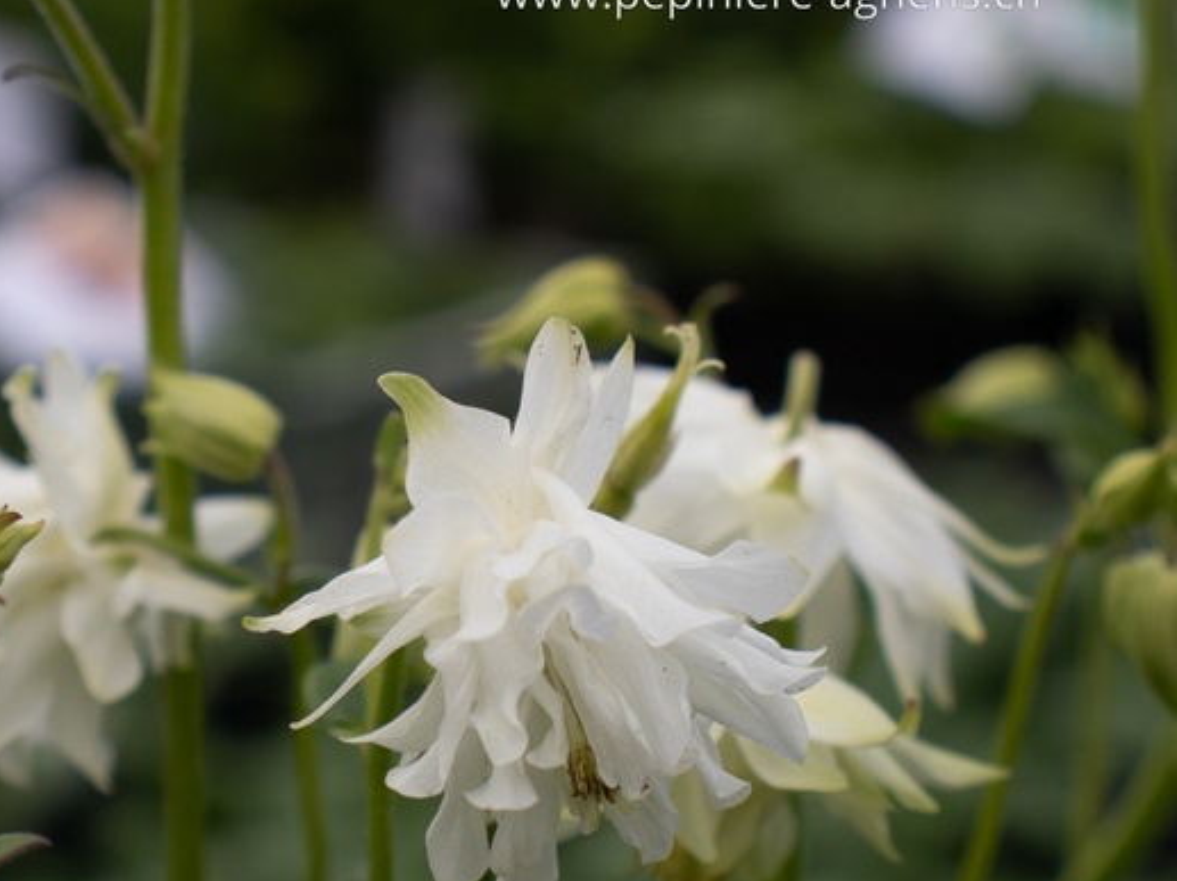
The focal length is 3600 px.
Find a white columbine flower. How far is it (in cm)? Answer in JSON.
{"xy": [556, 634], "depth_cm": 33.2}
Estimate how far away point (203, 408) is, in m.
0.389
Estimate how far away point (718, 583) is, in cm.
33.0
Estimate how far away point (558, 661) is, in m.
0.333
